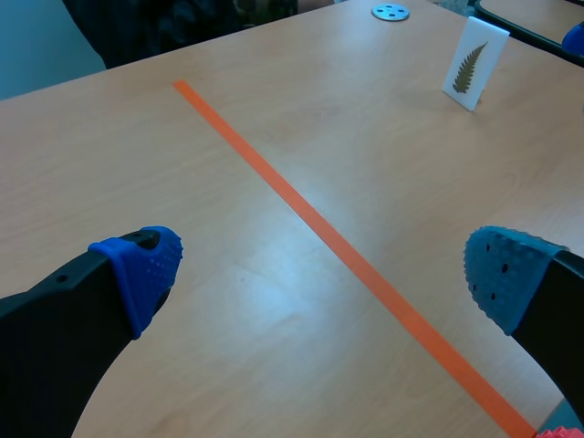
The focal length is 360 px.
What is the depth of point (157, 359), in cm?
29.0
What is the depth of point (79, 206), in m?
0.38
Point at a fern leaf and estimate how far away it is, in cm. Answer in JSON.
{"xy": [461, 86], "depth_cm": 49.3}
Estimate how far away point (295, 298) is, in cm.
32.4
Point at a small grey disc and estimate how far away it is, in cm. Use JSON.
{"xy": [392, 14], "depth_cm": 68.7}
